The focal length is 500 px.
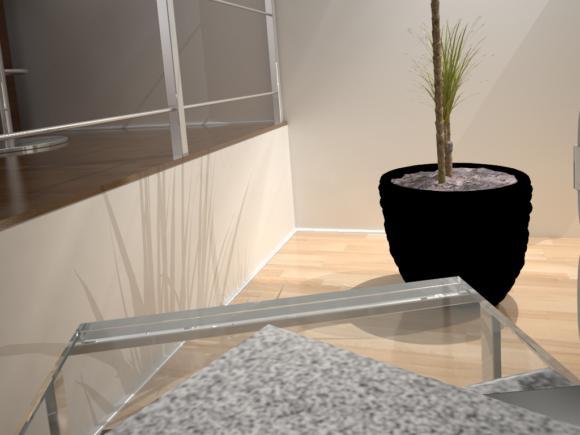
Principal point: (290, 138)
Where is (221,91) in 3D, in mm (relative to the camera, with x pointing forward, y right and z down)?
(2049, -284, -193)

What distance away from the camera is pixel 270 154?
1788 millimetres

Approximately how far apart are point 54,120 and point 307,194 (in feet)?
4.15

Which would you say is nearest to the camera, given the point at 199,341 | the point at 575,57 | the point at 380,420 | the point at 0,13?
the point at 380,420

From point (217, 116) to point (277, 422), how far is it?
1.91 m

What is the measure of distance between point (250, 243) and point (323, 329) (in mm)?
1162

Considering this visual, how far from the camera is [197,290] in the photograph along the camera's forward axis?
4.14 feet

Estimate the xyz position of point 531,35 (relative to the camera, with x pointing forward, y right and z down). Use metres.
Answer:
(1.67, 0.81, -0.34)

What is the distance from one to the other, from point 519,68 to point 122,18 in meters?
1.60

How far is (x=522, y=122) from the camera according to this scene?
1.71m

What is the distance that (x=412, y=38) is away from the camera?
1.79 metres

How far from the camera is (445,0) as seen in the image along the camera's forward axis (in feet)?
5.69

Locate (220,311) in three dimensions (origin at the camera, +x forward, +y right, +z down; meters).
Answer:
(0.50, -0.07, 0.17)

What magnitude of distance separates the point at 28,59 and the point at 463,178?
79.9 inches

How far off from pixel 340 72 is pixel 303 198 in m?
0.53

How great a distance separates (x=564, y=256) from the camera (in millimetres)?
1566

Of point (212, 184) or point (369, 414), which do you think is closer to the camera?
point (369, 414)

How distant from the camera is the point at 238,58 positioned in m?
2.00

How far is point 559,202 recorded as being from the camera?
171cm

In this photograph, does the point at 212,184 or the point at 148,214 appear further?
the point at 212,184

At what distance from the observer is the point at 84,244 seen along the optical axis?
885mm

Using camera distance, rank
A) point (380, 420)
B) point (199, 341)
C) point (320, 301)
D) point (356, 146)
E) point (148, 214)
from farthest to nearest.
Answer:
point (356, 146) → point (148, 214) → point (320, 301) → point (199, 341) → point (380, 420)

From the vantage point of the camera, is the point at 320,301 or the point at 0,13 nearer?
the point at 320,301
